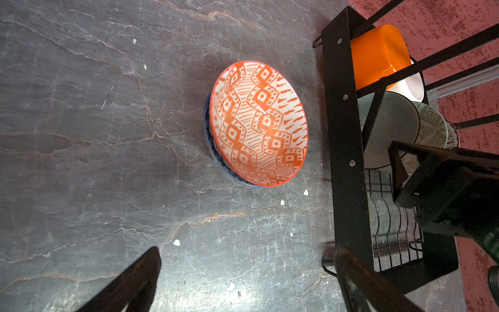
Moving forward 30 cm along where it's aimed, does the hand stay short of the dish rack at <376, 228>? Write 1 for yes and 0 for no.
0
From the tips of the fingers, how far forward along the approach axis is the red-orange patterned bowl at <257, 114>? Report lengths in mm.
roughly 157 mm
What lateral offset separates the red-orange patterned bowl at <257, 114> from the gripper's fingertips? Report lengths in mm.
right: 15 mm
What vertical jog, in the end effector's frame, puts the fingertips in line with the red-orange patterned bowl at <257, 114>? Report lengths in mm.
up: 31 mm
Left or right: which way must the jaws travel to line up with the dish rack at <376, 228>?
right
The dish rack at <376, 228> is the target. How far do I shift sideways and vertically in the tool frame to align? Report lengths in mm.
right: 257 mm, down: 187 mm
